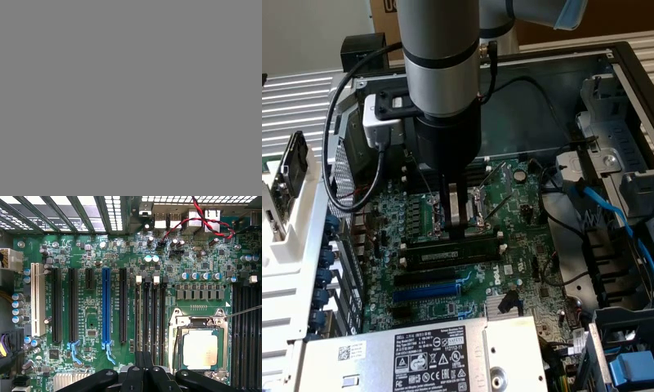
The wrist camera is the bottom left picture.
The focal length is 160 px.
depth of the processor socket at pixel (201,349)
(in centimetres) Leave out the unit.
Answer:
19.9
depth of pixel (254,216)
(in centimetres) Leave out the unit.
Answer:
17.9
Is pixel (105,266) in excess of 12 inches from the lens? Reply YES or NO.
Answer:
NO
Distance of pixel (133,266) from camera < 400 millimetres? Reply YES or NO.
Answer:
YES
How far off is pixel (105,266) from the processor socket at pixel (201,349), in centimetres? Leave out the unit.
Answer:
15.8
